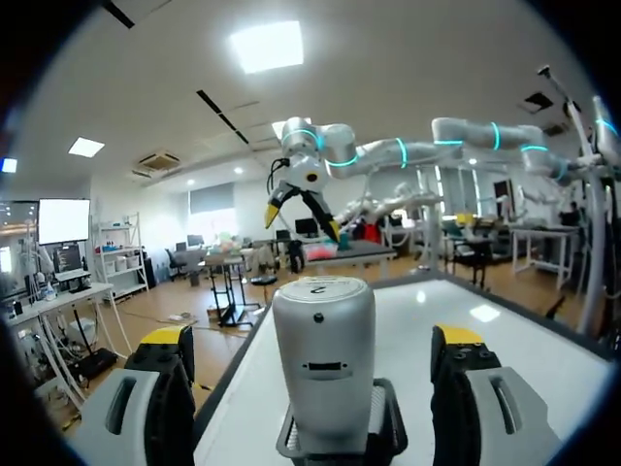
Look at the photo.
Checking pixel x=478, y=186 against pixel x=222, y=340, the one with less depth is pixel x=222, y=340.
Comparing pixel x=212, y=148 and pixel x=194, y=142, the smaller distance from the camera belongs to pixel x=194, y=142.
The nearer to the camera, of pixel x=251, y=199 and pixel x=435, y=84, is pixel x=435, y=84.
